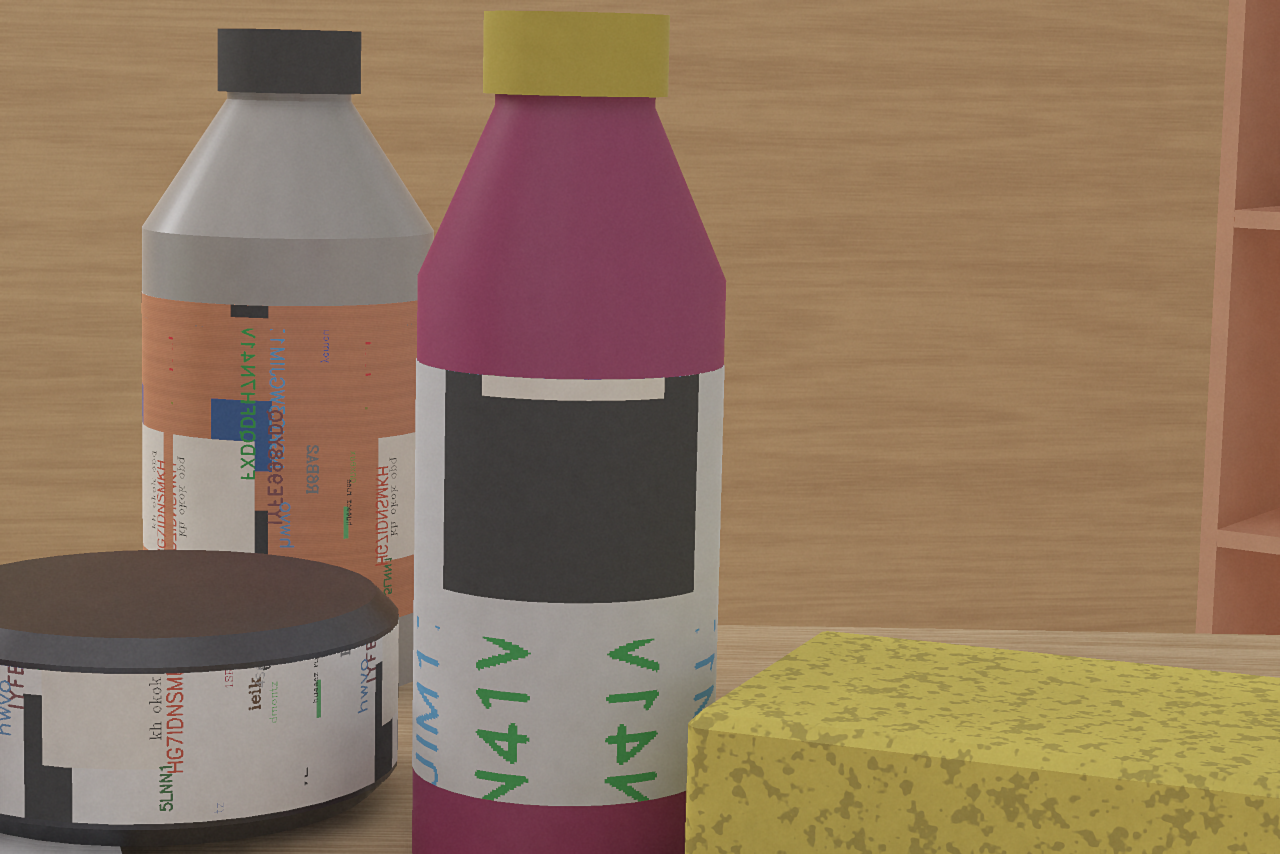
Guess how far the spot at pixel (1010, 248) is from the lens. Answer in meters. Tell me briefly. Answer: The distance from the camera to the spot at pixel (1010, 248) is 2.895 m.
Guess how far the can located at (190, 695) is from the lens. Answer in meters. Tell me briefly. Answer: The distance from the camera to the can located at (190, 695) is 0.420 m.
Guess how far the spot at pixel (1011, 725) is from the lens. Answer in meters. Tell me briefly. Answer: The distance from the camera to the spot at pixel (1011, 725) is 0.380 m.
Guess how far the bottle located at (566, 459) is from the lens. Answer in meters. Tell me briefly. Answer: The distance from the camera to the bottle located at (566, 459) is 0.402 m.
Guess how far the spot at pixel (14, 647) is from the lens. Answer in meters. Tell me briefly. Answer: The distance from the camera to the spot at pixel (14, 647) is 0.423 m.
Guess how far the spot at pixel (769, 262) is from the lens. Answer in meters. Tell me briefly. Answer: The distance from the camera to the spot at pixel (769, 262) is 2.846 m.
